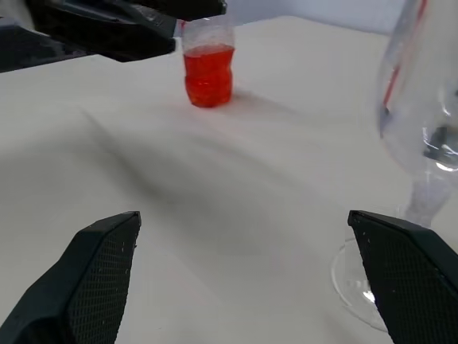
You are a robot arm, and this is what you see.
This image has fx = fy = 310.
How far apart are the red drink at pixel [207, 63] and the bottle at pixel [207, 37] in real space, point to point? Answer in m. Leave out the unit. 0.028
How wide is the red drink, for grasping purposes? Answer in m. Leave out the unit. 0.058
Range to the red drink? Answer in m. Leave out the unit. 0.373
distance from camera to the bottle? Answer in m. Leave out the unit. 0.360
